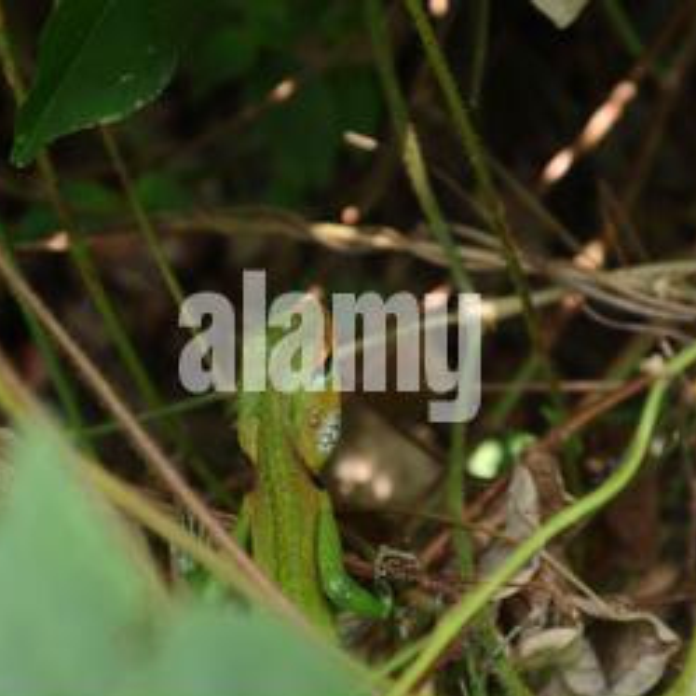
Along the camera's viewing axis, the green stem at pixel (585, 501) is 784 millimeters out.
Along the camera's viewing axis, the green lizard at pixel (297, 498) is 914 millimeters out.
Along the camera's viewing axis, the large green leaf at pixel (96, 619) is 562 millimeters out.
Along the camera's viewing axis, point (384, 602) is 920 millimeters out.
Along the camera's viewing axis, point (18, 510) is 555 millimeters out.
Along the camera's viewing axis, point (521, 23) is 1311 millimeters out.
